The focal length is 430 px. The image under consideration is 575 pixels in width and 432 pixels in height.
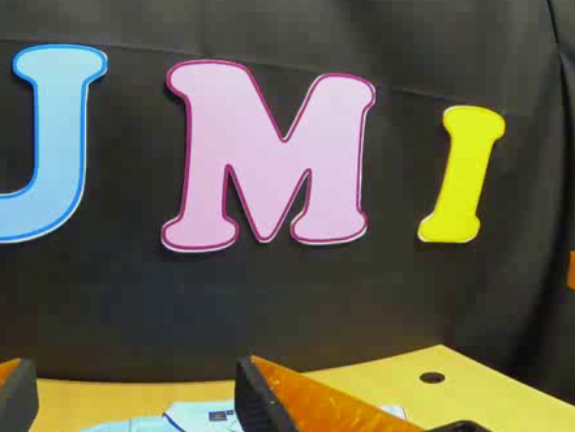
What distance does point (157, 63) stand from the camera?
0.535 m

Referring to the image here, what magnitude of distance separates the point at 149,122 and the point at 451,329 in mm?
827

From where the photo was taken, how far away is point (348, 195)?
696 millimetres

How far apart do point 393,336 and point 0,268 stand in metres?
0.747

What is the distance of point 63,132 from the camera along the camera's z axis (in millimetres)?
492

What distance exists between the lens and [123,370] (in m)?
0.662

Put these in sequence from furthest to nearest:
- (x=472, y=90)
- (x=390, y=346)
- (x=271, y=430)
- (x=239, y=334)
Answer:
(x=390, y=346) > (x=472, y=90) > (x=239, y=334) > (x=271, y=430)

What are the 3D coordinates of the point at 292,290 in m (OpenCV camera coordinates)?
(0.013, 0.140, 0.701)

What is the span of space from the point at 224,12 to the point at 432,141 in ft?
1.465

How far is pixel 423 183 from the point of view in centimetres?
75.8

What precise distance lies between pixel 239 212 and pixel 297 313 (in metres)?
0.242

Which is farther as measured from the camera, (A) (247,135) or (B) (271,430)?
(A) (247,135)

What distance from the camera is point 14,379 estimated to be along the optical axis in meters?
0.112

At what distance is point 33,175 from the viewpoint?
48.5 cm

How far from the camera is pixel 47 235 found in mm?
517

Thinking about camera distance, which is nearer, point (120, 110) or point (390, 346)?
point (120, 110)

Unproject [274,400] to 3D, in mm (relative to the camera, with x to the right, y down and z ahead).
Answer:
(0, 66, 123)

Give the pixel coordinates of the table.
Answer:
[522,410]
